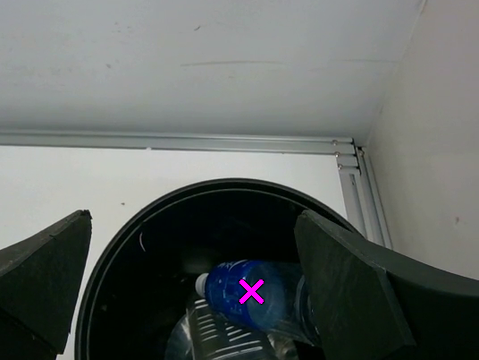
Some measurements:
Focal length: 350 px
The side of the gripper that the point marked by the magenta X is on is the right.
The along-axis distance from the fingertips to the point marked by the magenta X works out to 4.8 centimetres.
